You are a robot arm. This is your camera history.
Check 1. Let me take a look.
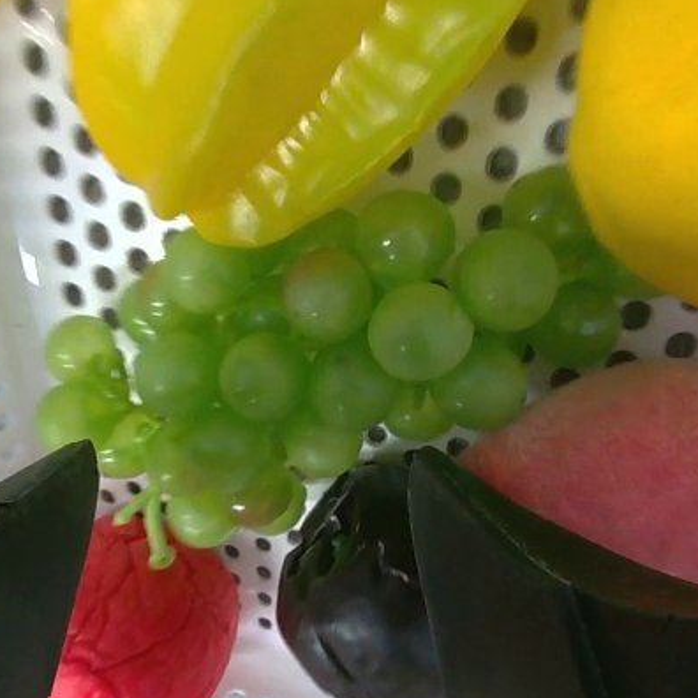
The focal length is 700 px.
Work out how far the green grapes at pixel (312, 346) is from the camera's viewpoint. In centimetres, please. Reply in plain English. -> I'd say 13.8 centimetres.
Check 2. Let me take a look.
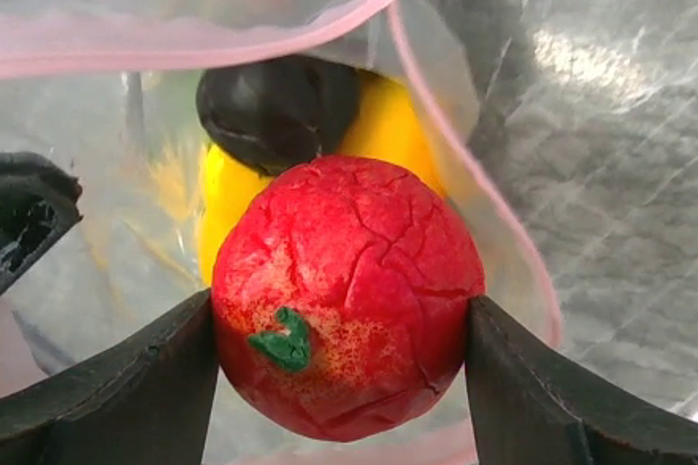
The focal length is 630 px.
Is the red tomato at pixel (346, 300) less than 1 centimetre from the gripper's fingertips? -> no
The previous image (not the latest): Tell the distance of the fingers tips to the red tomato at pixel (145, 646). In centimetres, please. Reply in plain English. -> About 6.7 centimetres from the red tomato at pixel (145, 646).
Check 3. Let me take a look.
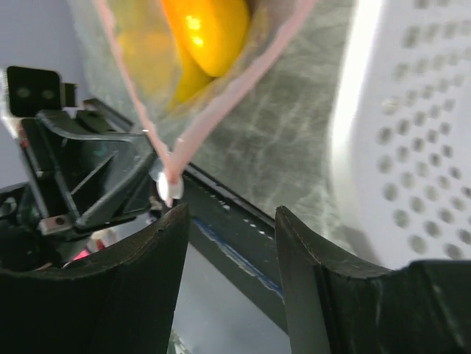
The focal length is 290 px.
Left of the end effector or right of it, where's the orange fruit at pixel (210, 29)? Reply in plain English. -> Easy: left.
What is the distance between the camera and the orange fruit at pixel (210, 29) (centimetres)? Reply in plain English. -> Depth: 20.0 centimetres.
